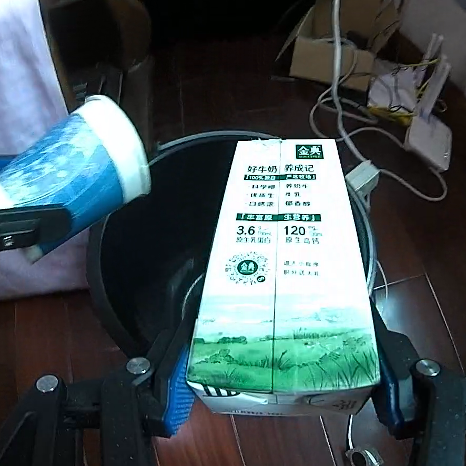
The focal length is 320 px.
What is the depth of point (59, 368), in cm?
37.9
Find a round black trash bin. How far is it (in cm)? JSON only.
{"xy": [150, 250], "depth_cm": 34.3}
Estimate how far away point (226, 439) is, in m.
0.362
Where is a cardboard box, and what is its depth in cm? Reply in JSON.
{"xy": [284, 340], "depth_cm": 8.5}
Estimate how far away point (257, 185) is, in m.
0.137
